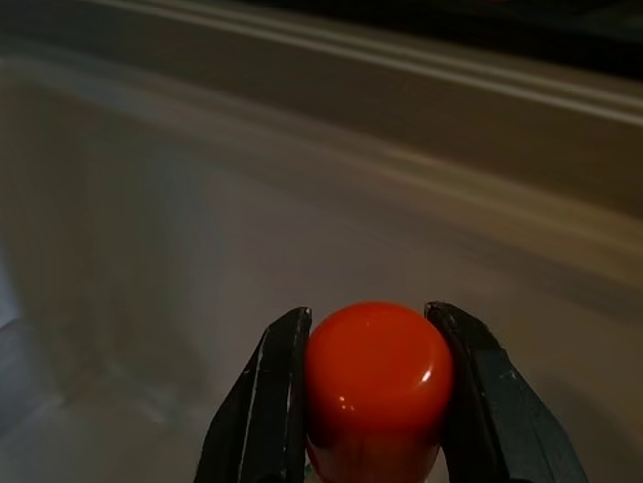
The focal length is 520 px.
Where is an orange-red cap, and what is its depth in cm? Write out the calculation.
Location: (379, 364)
Endpoints: (307, 399), (448, 399)
Size in pixels = 448 - 307 = 141 px
Actual size ≈ 2.2 cm
Distance = focal length × actual size / size in pixels = 520 × 2.2 / 141 = 8.1 cm
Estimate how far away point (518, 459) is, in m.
0.067
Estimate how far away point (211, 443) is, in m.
0.071
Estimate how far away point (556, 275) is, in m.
0.161
